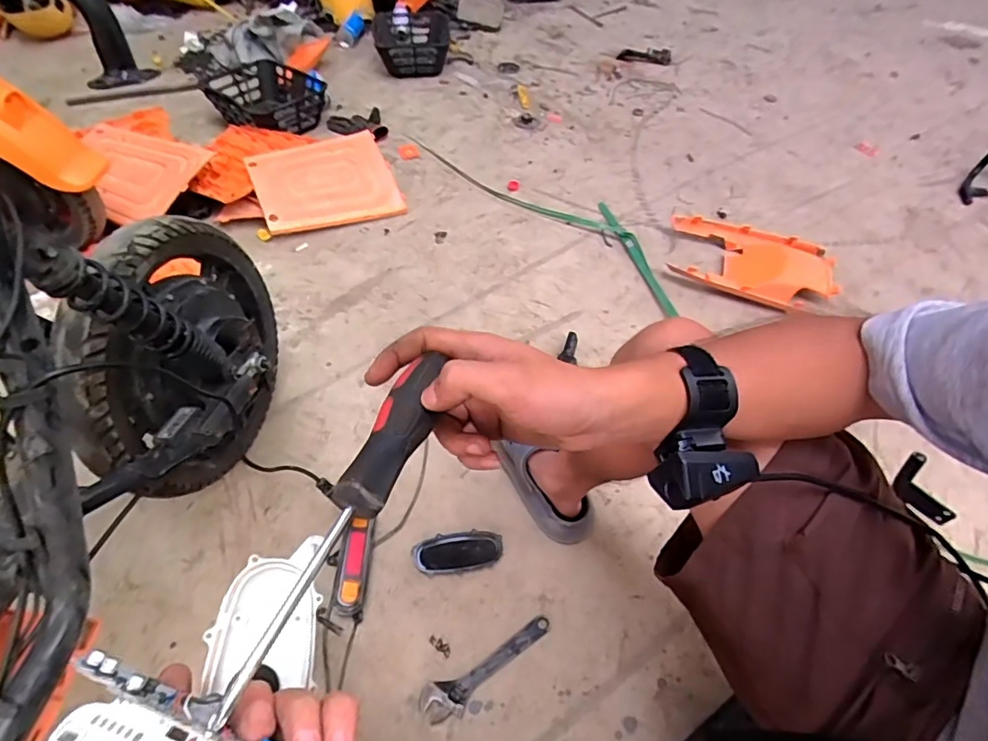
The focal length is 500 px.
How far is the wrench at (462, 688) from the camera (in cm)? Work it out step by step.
Opposite edges: (419, 707), (550, 625)
True size across the view ≈ 20.6 cm
Size in pixels = √((550 − 419)² + (707 − 625)²) = 155 px
Distance = focal length × true size ÷ size in pixels = 500 × 20.6 ÷ 155 = 66.5 cm
